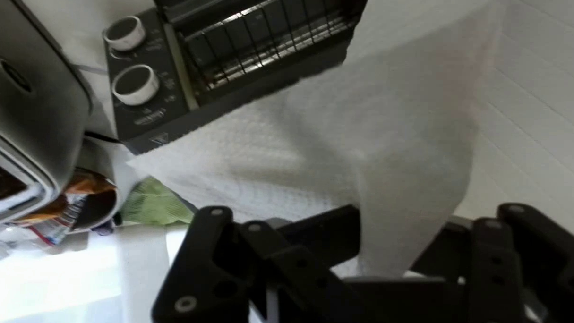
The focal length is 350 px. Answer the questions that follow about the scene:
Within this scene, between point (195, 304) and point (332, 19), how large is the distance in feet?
1.51

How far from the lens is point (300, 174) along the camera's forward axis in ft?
0.53

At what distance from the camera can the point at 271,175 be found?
0.538ft

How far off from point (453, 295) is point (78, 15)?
1.573ft

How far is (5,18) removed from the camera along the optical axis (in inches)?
13.58

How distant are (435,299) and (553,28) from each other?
0.52 m

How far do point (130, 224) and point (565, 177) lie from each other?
788 millimetres

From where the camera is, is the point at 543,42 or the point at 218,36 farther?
the point at 543,42

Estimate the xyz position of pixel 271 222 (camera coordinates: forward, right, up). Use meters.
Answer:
(0.134, -0.006, -0.024)

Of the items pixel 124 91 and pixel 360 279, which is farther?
pixel 124 91

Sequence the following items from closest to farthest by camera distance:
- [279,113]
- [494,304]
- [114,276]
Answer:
[494,304] → [279,113] → [114,276]

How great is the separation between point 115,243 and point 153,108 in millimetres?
467

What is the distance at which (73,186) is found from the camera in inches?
17.64

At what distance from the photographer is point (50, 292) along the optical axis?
639mm

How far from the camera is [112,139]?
0.55 m

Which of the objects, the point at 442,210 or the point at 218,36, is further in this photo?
the point at 218,36

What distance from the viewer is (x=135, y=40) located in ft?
1.23

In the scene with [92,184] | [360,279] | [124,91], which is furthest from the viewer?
[92,184]

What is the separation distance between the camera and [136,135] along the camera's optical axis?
1.040ft

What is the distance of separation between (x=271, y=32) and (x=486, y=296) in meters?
0.41

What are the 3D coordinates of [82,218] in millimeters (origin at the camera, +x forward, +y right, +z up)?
(550, -324, -90)

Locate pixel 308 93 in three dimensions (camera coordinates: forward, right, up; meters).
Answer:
(0.157, 0.010, 0.031)

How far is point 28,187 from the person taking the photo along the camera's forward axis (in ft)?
1.14
